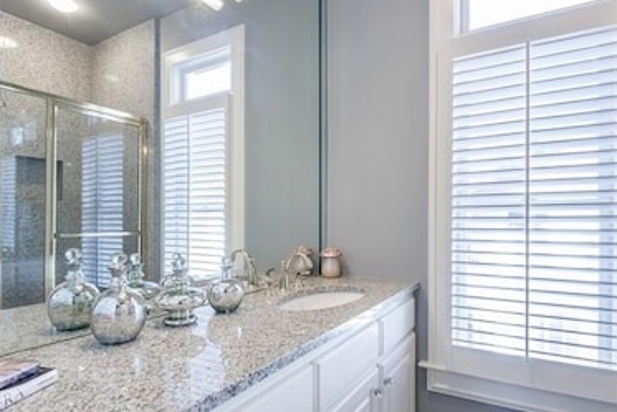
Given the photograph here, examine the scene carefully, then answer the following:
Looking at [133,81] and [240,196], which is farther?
[240,196]

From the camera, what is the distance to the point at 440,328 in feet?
5.63

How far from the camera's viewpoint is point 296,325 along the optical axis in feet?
3.72

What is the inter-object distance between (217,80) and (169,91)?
0.27 metres

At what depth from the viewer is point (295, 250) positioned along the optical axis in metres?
1.98

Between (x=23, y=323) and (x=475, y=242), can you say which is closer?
(x=23, y=323)

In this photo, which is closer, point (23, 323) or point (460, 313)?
point (23, 323)

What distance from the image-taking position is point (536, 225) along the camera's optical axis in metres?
1.49

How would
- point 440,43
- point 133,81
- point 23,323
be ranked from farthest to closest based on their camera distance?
1. point 440,43
2. point 133,81
3. point 23,323

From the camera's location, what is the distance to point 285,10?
6.57ft

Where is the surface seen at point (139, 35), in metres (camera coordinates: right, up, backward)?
(-0.50, 0.51, -1.26)

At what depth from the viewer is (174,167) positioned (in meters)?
1.34

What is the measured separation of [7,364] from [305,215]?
1435 millimetres

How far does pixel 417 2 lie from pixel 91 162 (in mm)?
1588

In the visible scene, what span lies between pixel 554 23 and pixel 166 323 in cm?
175

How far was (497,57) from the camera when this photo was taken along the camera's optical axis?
5.29ft

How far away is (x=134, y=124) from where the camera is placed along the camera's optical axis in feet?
4.01

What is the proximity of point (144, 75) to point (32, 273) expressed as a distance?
0.65m

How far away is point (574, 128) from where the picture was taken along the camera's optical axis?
4.70 ft

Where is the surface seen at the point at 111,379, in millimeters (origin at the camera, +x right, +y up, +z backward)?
(-364, -328, -744)

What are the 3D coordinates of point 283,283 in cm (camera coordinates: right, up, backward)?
(-11, -36, -180)

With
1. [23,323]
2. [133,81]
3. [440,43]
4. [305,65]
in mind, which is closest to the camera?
[23,323]

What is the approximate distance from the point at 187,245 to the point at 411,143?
1.11m
